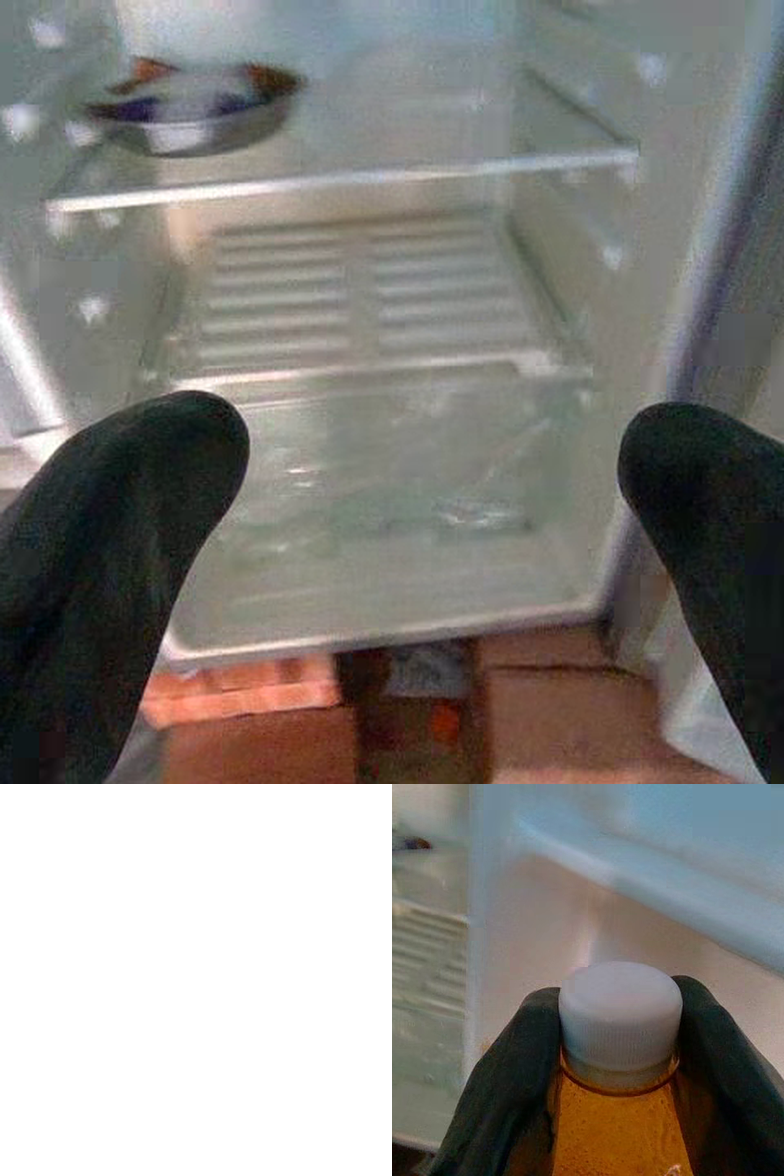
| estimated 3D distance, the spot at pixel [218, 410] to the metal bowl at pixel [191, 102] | 404 millimetres |
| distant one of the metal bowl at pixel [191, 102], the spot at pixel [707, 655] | the metal bowl at pixel [191, 102] |
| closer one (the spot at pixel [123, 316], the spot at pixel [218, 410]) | the spot at pixel [218, 410] |
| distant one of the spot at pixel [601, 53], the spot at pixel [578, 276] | the spot at pixel [578, 276] |
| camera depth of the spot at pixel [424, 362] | 507 millimetres |
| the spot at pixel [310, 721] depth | 718 millimetres |
